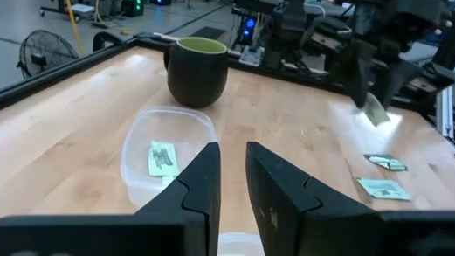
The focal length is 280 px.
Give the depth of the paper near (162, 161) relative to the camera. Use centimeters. 34.8 centimeters
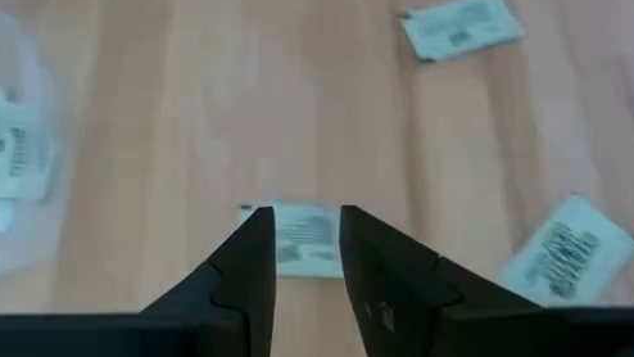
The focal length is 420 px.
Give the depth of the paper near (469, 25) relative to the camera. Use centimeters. 24.3 centimeters
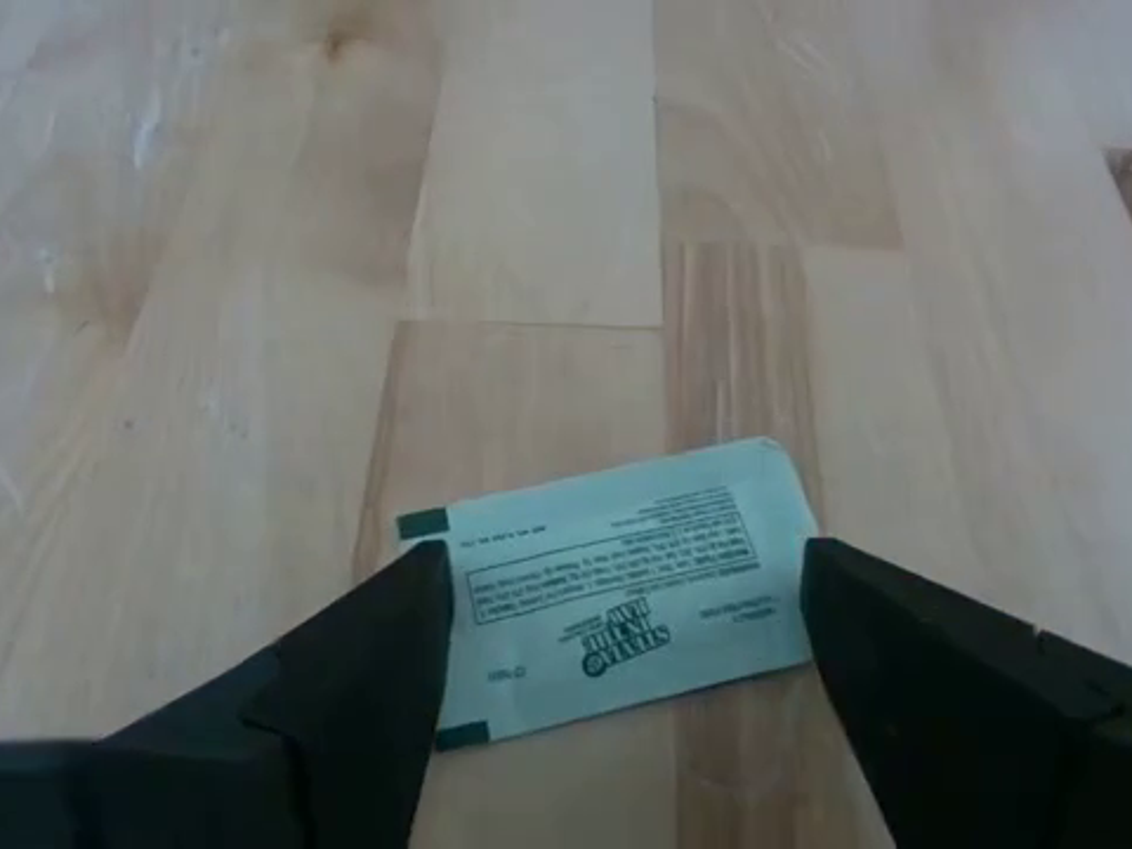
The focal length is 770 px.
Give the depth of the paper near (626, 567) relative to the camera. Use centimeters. 9.6 centimeters
